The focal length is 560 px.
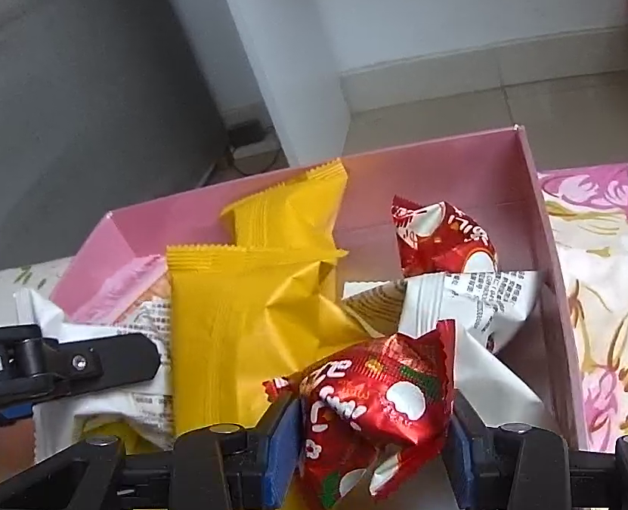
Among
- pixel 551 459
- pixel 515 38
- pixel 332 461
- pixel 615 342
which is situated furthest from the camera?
pixel 515 38

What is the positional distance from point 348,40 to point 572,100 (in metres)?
0.468

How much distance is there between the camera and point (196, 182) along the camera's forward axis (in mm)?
1042

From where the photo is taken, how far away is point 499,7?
1006 millimetres

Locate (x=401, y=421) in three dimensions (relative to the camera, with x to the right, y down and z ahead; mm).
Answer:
(18, 35, 115)

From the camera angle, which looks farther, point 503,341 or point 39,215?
point 39,215

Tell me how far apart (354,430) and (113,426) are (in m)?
0.119

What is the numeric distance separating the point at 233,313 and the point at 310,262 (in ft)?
0.107

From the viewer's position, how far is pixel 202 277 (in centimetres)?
21.9

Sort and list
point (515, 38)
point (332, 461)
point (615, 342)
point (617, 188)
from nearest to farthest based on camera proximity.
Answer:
point (332, 461), point (615, 342), point (617, 188), point (515, 38)

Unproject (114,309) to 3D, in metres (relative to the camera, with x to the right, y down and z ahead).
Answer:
(-0.101, 0.027, 0.273)

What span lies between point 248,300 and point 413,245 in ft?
0.250

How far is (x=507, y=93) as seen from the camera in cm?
107.0

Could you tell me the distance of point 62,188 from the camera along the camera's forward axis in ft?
2.315

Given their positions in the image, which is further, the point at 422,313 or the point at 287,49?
the point at 287,49

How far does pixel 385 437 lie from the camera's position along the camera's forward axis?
0.115 m

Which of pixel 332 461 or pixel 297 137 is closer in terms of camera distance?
pixel 332 461

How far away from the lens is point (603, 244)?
24.4 centimetres

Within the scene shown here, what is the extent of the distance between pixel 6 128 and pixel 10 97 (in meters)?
0.041

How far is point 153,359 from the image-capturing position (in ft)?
0.653

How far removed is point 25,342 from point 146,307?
9.0cm

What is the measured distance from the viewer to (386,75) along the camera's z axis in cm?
113.6

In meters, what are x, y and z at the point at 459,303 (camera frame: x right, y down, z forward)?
(0.046, 0.015, 0.174)
